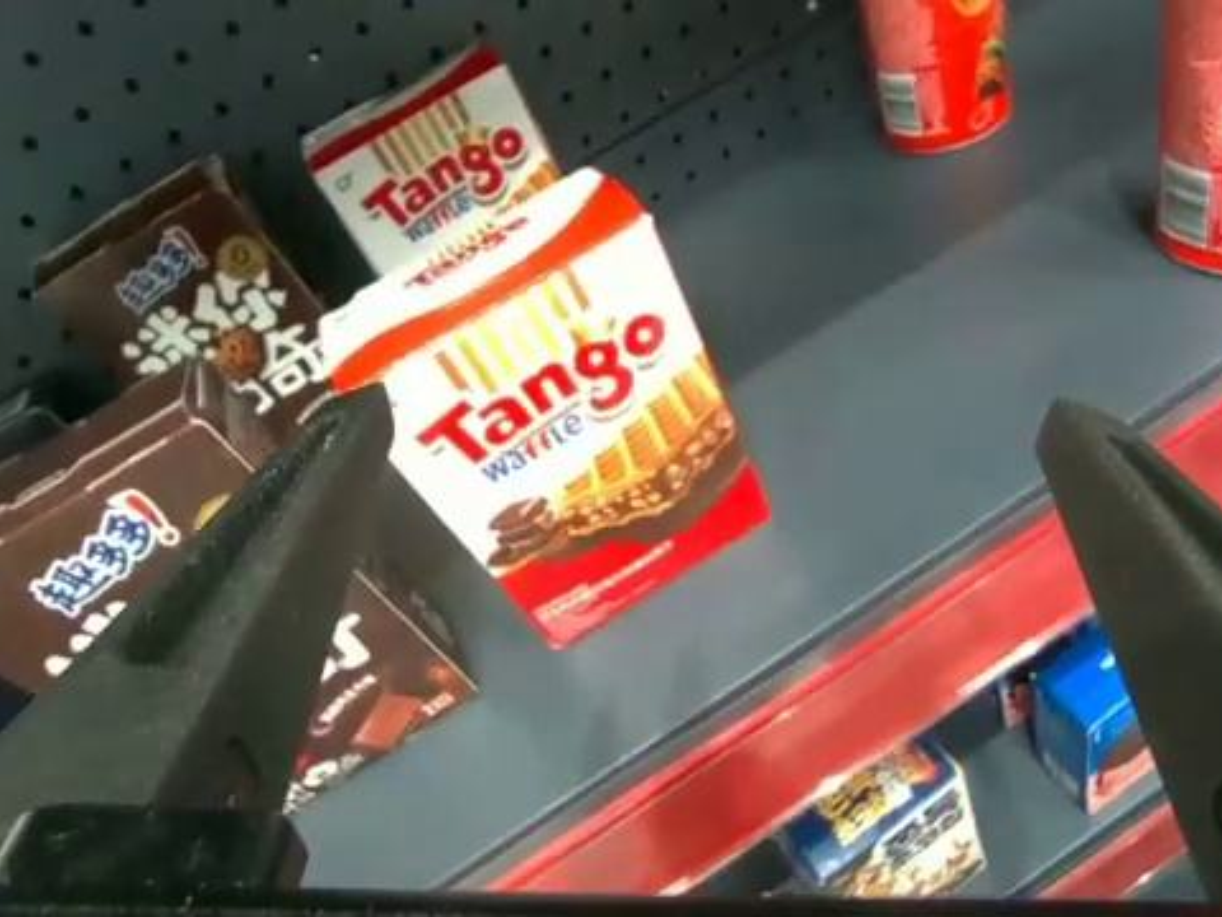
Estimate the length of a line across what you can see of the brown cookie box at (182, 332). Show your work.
Real size ≈ 8.9 cm
Endpoints: (119, 378), (283, 262)
Apparent size = √((283 - 119)² + (378 - 262)²) = 201 px
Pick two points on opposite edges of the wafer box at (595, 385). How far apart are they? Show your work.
Real size ≈ 9.6 cm
Endpoints: (420, 496), (694, 324)
Apparent size = √((694 - 420)² + (496 - 324)²) = 324 px
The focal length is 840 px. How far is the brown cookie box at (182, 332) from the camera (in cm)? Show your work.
Depth = focal length × real size / apparent size = 840 × 8.9 / 201 = 37.2 cm
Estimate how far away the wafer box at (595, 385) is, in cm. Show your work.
Depth = focal length × real size / apparent size = 840 × 9.6 / 324 = 24.9 cm
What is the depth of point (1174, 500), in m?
0.10
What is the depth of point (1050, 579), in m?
0.29
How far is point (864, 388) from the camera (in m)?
0.35
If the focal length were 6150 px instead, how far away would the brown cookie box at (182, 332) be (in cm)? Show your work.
Depth = focal length × real size / apparent size = 6150 × 8.9 / 201 = 272.3 cm
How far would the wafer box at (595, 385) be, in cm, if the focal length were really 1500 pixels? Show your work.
Depth = focal length × real size / apparent size = 1500 × 9.6 / 324 = 44.4 cm
